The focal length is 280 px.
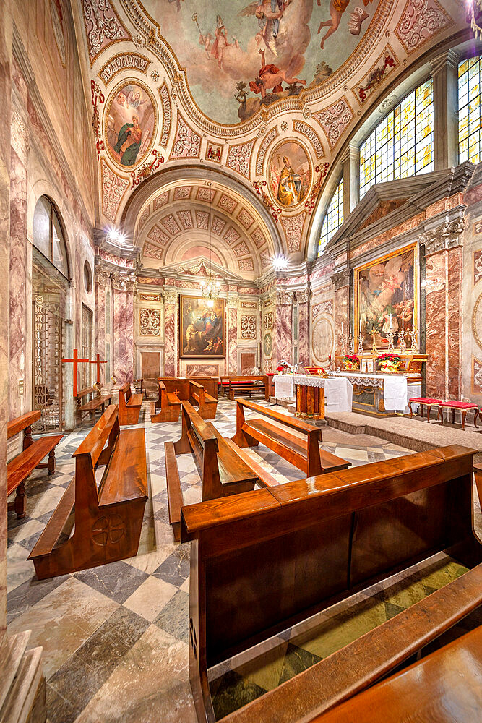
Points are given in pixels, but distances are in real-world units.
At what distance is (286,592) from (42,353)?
575cm

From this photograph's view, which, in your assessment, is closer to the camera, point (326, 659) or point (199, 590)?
point (326, 659)

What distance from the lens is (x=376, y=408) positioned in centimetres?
609

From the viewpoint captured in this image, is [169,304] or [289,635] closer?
[289,635]

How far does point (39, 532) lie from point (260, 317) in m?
12.5

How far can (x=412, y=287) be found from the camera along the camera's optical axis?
702cm

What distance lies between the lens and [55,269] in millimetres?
4941

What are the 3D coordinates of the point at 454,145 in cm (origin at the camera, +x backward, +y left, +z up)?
(-636, -493, 497)

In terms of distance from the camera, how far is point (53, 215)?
16.1 ft

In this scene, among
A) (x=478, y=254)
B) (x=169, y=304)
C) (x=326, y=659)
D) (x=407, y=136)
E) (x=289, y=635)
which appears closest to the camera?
(x=326, y=659)

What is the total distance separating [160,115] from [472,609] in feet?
39.3

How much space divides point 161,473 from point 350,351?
749cm

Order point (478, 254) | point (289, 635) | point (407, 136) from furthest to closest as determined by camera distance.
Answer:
1. point (407, 136)
2. point (478, 254)
3. point (289, 635)

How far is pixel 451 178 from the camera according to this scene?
5.97 m

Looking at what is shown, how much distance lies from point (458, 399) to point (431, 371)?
0.81 metres

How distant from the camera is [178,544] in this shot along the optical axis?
2123 mm

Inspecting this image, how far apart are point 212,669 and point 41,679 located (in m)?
0.67

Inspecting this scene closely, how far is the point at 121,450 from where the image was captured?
279cm

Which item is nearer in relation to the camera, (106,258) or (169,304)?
(106,258)

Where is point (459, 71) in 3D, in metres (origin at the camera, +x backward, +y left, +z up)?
(-6.48, -5.12, 6.79)

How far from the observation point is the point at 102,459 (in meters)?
3.62

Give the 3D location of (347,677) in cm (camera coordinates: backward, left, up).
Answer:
(-71, -28, -82)

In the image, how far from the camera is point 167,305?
40.0 feet
